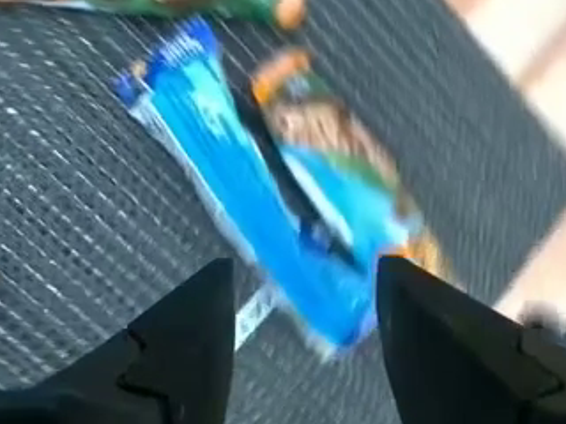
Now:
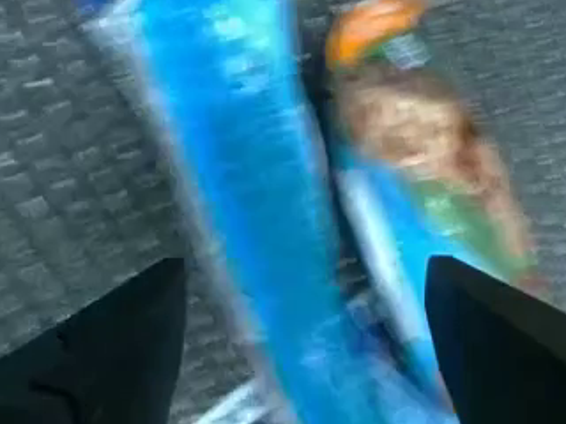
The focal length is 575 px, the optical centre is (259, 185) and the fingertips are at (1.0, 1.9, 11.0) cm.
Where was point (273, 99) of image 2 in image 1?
[231, 130]
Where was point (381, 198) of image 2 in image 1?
[305, 165]
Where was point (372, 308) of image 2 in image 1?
[325, 232]
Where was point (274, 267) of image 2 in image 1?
[254, 215]
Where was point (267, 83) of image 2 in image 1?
[226, 123]
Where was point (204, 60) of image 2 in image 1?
[191, 119]
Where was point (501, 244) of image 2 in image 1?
[380, 177]
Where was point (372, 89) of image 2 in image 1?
[284, 109]
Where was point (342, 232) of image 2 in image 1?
[291, 187]
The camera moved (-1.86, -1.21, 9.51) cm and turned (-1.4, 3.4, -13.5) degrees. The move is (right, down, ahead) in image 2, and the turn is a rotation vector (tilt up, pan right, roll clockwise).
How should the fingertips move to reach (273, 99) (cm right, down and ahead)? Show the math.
Match in image 1: (231, 130)
Lens distortion: small
Without the rotation = (231, 130) rotated by (1.4, -3.4, 13.5) degrees = (212, 107)
Parallax in x = 212 − 273 = -61 px
Pixels from centre = 212 − 259 = -47 px
Depth = (focal length × move right − pixels from centre × move ahead) / parallax = (575 × (-1.86) − (-47) × 9.51) / (-61) = (-1069.5 − (-446.97)) / (-61) = -622.53 / (-61) = 10.2 cm
Right of the camera = (x − centre x) × depth / focal length = (273 − 259) × 10.2 / 575 = 0.2 cm
Down from the camera = (y − centre y) × depth / focal length = (99 − 185) × 10.2 / 575 = -1.5 cm
From the fingertips = (right, down, depth) − fingertips = (0.2, -1.5, 10.2) − (1.0, 1.9, 11.0) = (-0.8, -3.4, -0.8) cm
Between the fingers? no
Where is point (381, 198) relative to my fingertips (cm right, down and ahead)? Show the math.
Match in image 1: (305, 165)
Lens distortion: small
Without the rotation = (305, 165) rotated by (1.4, -3.4, 13.5) degrees = (276, 158)
Parallax in x = 276 − 381 = -105 px
Pixels from centre = 276 − 259 = 17 px
Depth = (focal length × move right − pixels from centre × move ahead) / parallax = (575 × (-1.86) − 17 × 9.51) / (-105) = (-1069.5 − 161.67) / (-105) = -1231.17 / (-105) = 11.7 cm
Right of the camera = (x − centre x) × depth / focal length = (381 − 259) × 11.7 / 575 = 2.5 cm
Down from the camera = (y − centre y) × depth / focal length = (198 − 185) × 11.7 / 575 = 0.3 cm
From the fingertips = (right, down, depth) − fingertips = (2.5, 0.3, 11.7) − (1.0, 1.9, 11.0) = (1.5, -1.6, 0.7) cm
Between the fingers? maybe
